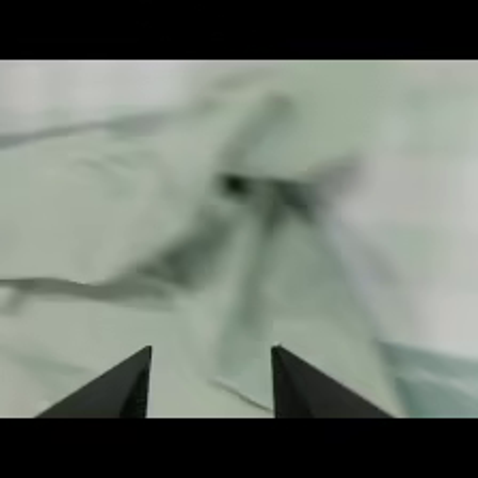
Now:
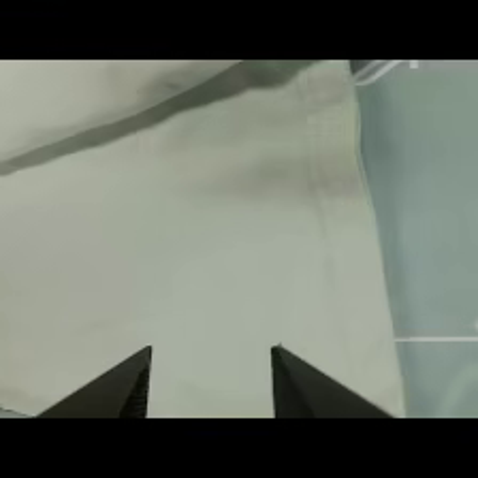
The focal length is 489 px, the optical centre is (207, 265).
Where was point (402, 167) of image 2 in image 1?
out of view
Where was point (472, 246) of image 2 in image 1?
out of view
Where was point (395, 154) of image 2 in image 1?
out of view
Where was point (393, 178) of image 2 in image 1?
out of view
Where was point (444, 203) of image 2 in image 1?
out of view
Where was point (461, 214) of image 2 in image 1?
out of view
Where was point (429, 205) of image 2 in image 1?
out of view
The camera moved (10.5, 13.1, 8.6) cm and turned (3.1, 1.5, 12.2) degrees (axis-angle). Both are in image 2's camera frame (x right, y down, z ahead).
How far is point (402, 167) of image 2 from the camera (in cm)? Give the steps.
Match in image 1: out of view, so can't triangulate
Depth by eye ~ 21.0 cm
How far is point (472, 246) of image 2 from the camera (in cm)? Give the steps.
Match in image 1: out of view, so can't triangulate
Depth by eye ~ 20.7 cm
